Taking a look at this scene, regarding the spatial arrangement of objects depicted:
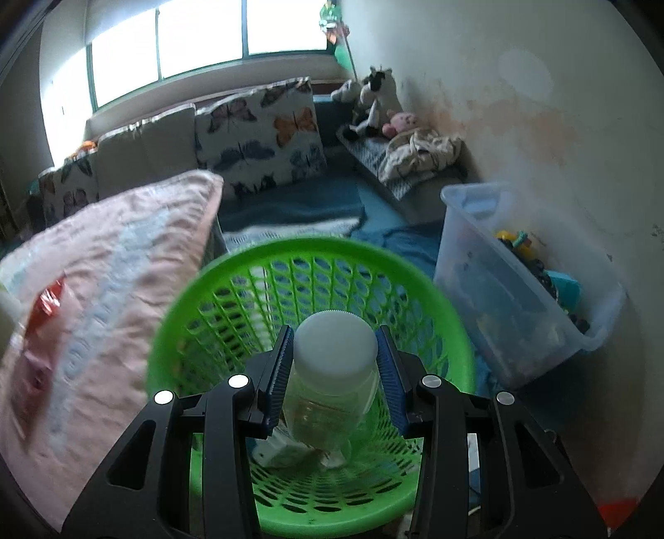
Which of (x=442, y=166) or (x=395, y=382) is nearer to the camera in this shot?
(x=395, y=382)

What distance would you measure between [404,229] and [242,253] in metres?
0.662

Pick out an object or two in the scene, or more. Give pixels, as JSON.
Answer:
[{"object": "green mesh basket", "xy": [249, 265]}, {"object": "clear plastic bottle", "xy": [332, 373]}]

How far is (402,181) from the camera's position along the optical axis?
78.3cm

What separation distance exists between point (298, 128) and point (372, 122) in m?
0.327

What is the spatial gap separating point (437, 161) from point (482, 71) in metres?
0.374

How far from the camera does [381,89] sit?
35.96 inches

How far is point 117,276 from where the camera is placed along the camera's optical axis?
0.245 meters

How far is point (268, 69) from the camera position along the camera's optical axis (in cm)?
137.3

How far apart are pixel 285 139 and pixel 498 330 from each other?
1058 millimetres

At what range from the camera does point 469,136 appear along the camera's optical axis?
708mm

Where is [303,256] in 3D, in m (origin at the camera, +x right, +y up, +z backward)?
(-0.033, 0.012, -0.277)

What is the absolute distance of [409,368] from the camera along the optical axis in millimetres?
88

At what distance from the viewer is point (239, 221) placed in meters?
0.885

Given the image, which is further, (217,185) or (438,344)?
(217,185)

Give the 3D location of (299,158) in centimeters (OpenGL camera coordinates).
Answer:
(-15.5, 49.1, -107.6)

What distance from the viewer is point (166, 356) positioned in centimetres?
17.1

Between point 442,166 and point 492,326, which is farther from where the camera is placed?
point 442,166
